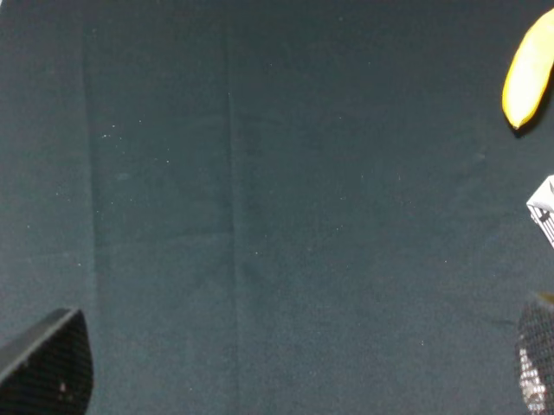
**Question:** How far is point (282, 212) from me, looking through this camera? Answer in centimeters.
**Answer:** 39.7 centimeters

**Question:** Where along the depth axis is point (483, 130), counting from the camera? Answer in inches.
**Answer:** 17.2 inches

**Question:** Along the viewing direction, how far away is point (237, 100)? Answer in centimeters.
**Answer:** 45.2 centimeters

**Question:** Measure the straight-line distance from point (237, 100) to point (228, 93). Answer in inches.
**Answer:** 0.5 inches

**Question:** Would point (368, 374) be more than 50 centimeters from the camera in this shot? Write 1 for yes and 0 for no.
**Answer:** 0

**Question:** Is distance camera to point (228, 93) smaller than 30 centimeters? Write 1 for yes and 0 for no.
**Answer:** 0

